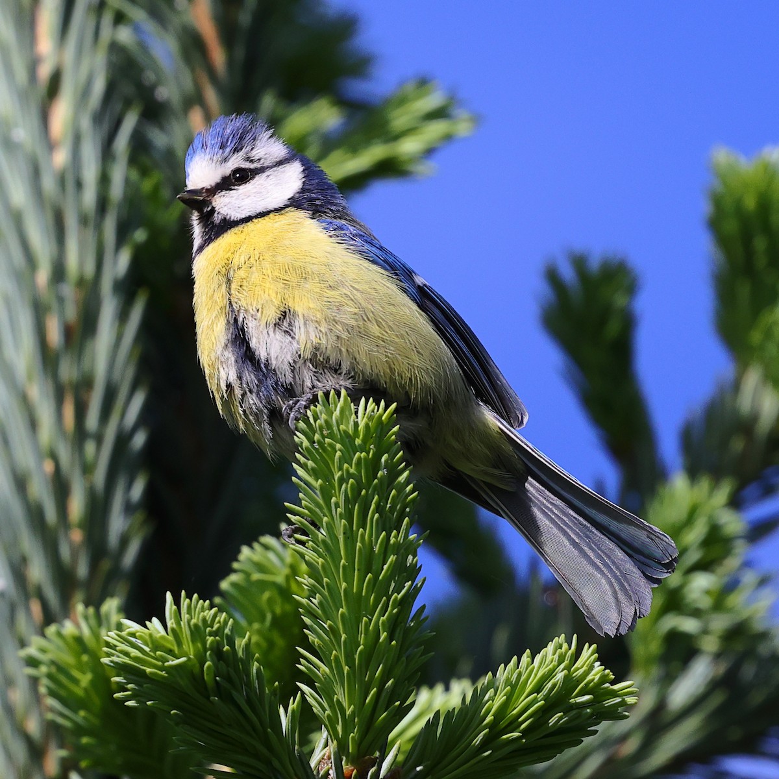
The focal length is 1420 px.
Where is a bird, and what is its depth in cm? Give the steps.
Location: (380, 347)
Edges: (185, 176), (649, 608)
Span in the image = √((649 - 185)² + (608 - 176)²) = 634 px
True span ≈ 11.5 cm
Distance from the camera = focal length × true span / span in the image = 1420 × 11.5 / 634 = 25.8 cm
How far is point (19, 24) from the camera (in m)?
0.275
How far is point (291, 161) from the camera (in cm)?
29.9
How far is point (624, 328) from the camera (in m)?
0.307
